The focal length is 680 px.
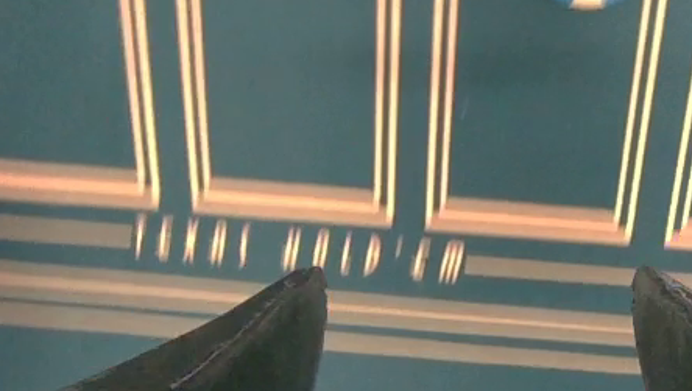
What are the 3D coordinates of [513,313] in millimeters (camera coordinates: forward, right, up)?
(264, 67, -47)

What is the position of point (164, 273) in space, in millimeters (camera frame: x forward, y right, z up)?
(293, -71, -32)

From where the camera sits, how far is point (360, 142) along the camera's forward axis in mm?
255

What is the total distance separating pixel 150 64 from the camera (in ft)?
0.868

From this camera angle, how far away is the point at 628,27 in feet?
0.718

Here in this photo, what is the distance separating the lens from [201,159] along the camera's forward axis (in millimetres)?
273

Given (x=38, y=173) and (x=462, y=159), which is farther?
(x=38, y=173)

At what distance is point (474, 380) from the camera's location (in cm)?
27.8

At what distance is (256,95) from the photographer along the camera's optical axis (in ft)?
0.849

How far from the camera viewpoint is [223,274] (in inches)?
11.30

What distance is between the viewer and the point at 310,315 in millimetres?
142

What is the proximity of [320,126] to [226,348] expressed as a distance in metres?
0.161

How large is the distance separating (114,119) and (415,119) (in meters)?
0.114

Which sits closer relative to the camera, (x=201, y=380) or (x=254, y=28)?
(x=201, y=380)

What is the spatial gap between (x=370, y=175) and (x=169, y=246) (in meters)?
0.088

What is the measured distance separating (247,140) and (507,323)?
12.3cm

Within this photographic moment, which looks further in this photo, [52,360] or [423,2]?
[52,360]

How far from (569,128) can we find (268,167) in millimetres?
114

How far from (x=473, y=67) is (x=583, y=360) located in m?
0.127

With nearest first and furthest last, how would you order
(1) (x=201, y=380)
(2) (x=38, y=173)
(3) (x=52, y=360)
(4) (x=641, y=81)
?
1. (1) (x=201, y=380)
2. (4) (x=641, y=81)
3. (2) (x=38, y=173)
4. (3) (x=52, y=360)

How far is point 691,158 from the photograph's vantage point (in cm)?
22.7

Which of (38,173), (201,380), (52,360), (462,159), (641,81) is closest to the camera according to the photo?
(201,380)

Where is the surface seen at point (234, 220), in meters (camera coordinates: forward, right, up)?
(0.278, -0.042, -0.010)
